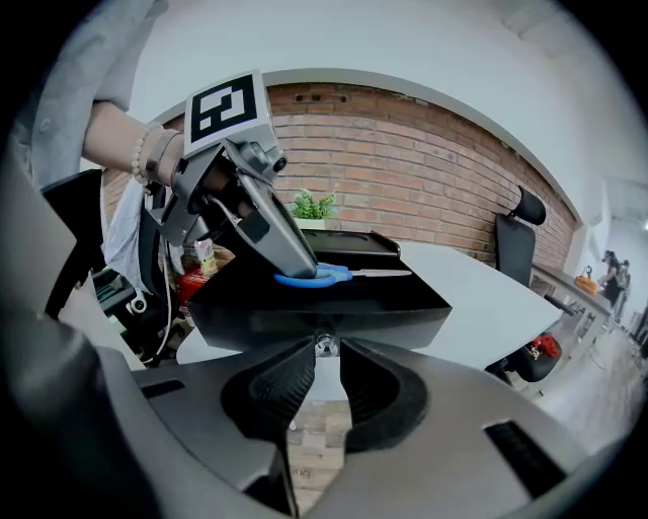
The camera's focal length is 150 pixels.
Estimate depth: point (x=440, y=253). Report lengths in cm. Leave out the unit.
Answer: 57.8
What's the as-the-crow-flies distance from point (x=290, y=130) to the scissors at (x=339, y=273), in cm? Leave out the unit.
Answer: 74.8
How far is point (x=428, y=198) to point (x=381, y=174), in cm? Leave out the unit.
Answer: 27.0
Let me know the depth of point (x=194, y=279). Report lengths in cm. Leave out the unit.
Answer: 64.7
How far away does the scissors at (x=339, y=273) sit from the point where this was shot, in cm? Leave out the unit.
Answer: 15.1
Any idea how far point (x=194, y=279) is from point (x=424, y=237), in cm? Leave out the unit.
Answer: 122.1
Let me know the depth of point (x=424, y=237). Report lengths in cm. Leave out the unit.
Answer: 71.5
